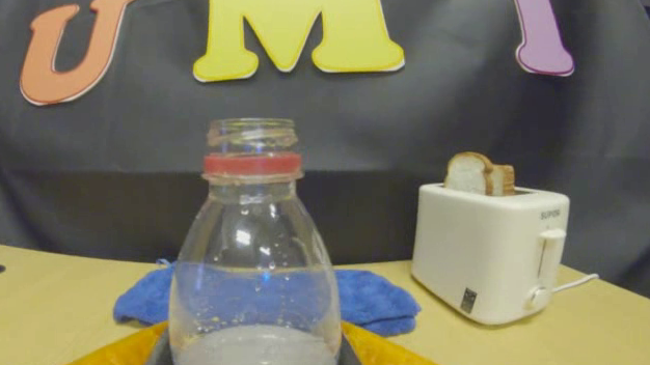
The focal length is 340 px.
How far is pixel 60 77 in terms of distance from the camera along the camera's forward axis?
1.799 ft

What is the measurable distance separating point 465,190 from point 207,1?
611mm

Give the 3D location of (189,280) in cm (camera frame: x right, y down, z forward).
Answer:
(-4.3, 3.7, 9.8)

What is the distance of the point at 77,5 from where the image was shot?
1.795 ft

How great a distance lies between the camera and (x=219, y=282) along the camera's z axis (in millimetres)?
95

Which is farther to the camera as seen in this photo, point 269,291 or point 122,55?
point 122,55

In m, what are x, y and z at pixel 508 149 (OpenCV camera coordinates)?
(0.343, -0.066, 0.544)

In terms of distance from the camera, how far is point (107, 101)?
55.3cm

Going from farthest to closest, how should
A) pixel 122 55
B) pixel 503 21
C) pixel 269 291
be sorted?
pixel 122 55
pixel 503 21
pixel 269 291

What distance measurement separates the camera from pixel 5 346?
184 mm

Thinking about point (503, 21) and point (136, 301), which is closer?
point (136, 301)

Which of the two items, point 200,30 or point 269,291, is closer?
point 269,291

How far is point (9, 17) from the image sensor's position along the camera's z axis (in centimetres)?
52.6

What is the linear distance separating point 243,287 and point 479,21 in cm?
63.7

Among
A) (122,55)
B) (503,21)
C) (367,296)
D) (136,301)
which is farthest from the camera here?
(122,55)

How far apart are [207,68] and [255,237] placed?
0.556m

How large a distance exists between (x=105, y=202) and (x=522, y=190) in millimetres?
745

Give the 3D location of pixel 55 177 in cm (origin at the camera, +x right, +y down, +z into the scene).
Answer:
(-58.6, -1.1, 55.3)

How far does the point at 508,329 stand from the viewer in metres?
0.323

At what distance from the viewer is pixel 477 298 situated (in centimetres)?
35.7

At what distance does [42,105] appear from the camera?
0.549 metres

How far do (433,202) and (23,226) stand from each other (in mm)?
937

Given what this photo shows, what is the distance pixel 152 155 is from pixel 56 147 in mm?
266
